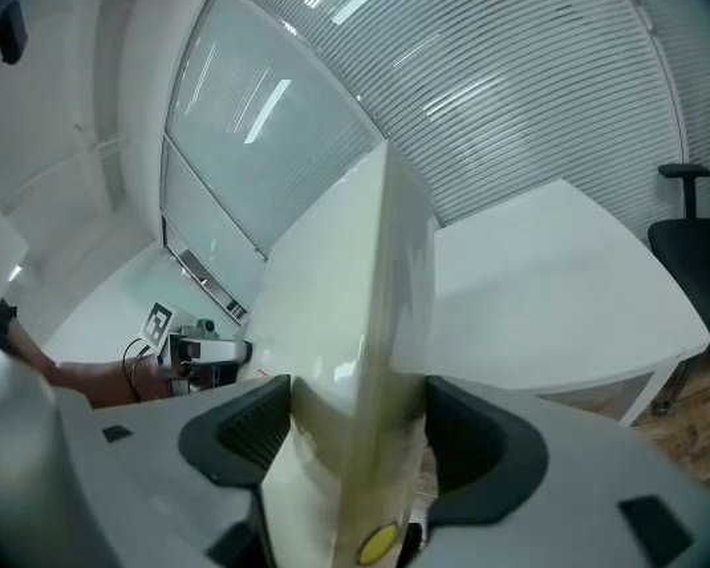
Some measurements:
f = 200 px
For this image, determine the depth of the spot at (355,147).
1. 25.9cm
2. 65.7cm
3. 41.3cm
2
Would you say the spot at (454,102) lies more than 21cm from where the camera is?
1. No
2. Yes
2
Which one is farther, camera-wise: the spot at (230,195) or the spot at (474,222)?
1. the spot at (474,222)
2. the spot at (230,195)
2
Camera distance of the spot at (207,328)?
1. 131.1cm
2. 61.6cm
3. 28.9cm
3
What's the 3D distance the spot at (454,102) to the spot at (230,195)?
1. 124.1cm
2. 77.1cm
1
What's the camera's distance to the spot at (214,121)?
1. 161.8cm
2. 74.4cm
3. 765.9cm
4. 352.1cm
2
